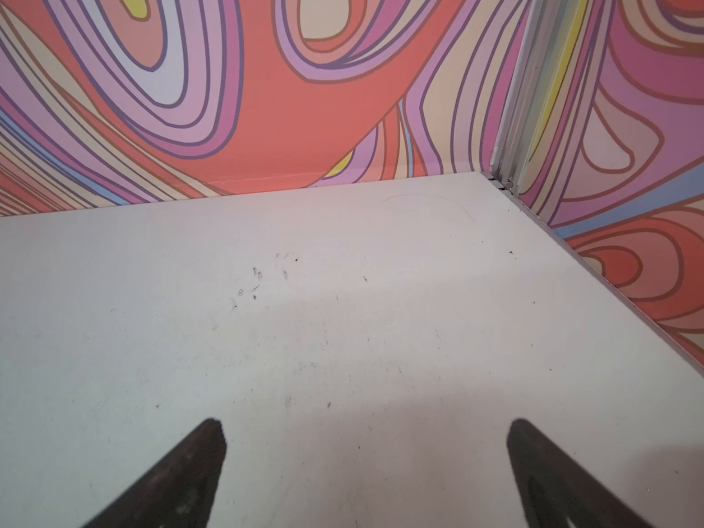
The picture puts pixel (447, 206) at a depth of 37 centimetres.
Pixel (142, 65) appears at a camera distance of 35 centimetres.
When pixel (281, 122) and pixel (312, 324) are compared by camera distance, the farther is pixel (281, 122).
